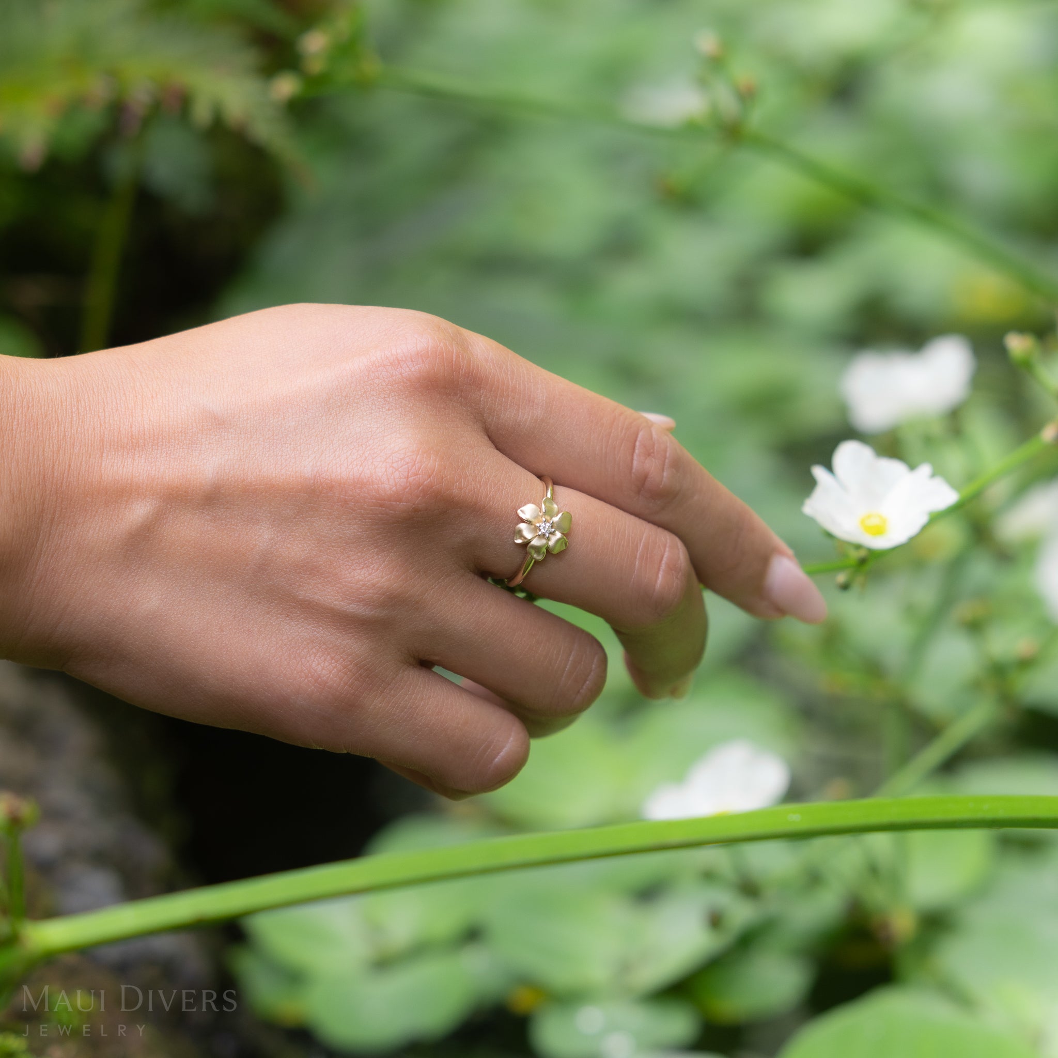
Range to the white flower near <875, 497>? It's about 27.1 cm away.
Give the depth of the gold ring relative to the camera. Roughly 25.4 cm from the viewpoint.
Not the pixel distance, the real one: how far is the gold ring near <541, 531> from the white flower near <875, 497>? Best guess: 6.9 cm.
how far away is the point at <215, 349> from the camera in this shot The depth is 26.4 cm.
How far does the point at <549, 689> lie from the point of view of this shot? Its depth is about 26.5 cm.
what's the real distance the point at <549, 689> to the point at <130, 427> Just about 9.5 cm.
